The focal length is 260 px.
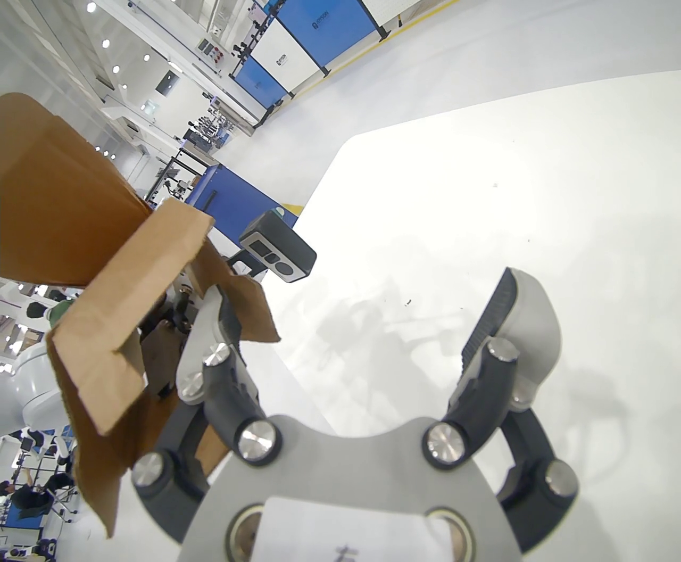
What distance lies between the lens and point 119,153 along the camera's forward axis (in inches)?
199.64

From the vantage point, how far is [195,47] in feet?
14.512

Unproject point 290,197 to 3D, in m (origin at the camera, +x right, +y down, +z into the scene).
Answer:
(-0.635, -0.820, 2.798)

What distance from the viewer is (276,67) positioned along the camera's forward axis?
4483 millimetres

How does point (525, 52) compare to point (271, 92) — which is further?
point (271, 92)

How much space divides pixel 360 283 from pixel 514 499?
1.299ft

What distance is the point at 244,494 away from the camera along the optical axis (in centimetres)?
5.1

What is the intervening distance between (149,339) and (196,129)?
6.939 m

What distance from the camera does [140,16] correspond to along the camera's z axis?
3.587 m

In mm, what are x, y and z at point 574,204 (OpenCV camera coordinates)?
(259, -78, 289)

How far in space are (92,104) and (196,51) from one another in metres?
2.420

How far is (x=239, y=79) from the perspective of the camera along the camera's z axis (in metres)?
4.963

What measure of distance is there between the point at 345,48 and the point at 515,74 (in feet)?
11.200

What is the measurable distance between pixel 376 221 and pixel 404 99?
217.2cm

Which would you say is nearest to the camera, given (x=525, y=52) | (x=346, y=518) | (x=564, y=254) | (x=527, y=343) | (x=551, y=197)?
(x=346, y=518)

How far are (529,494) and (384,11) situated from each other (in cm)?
452.8

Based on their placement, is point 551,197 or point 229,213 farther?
point 229,213

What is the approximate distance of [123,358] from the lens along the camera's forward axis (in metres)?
0.089

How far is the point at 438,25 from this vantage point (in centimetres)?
241.5

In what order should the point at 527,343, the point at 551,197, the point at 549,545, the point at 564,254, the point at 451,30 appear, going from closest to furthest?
the point at 527,343
the point at 549,545
the point at 564,254
the point at 551,197
the point at 451,30

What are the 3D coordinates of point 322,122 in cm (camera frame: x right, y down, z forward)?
(-34.9, -194.7, 328.1)

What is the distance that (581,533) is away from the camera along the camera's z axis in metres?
0.175

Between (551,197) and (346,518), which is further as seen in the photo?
(551,197)
